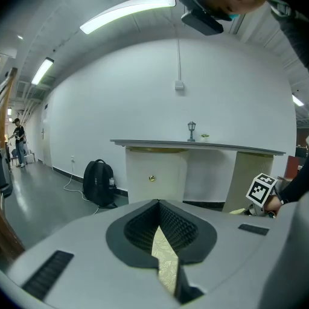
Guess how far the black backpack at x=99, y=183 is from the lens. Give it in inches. Around 34.8 in.
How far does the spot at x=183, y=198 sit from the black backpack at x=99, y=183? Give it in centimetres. Around 95.3 cm.
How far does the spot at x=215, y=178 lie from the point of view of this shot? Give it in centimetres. Around 83.3 cm.
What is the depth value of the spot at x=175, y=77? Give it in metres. Around 0.766 m.
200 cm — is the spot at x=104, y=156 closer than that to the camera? Yes.
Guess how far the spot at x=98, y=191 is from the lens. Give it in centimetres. Around 92.4 cm.
